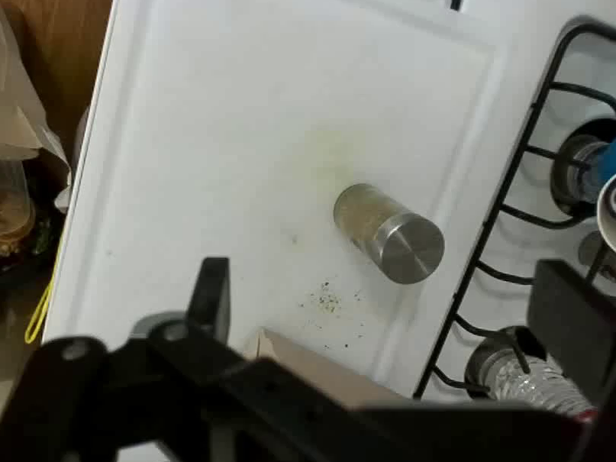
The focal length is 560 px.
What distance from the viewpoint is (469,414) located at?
0.098 meters

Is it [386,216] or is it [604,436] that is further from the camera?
[386,216]

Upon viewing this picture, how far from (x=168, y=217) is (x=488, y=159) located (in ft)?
0.916

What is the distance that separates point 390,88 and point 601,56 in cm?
22.5

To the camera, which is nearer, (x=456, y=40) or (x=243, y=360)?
(x=243, y=360)

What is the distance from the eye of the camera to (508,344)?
592 millimetres

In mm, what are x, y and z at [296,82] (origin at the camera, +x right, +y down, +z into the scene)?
(-8, -105, 392)

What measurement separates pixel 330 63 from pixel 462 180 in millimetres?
150

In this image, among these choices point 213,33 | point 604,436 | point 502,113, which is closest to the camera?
point 604,436

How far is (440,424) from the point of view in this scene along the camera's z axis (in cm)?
9.4

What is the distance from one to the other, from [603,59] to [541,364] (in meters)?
0.297

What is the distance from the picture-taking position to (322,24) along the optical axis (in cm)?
38.5

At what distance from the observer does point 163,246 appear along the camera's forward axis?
0.401 metres

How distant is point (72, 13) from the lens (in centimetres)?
112.7

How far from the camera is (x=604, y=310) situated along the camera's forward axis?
0.132 m

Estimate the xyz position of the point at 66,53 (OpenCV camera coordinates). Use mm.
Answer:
(-510, -375, 1145)

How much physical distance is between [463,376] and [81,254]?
1.347 feet

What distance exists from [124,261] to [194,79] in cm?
13.8

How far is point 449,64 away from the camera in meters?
0.424

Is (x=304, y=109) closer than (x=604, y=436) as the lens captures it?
No

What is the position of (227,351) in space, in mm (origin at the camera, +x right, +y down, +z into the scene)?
(-16, 24, 111)

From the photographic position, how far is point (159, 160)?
14.98 inches

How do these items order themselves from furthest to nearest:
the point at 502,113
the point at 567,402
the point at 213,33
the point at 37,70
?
the point at 37,70 > the point at 567,402 > the point at 502,113 > the point at 213,33
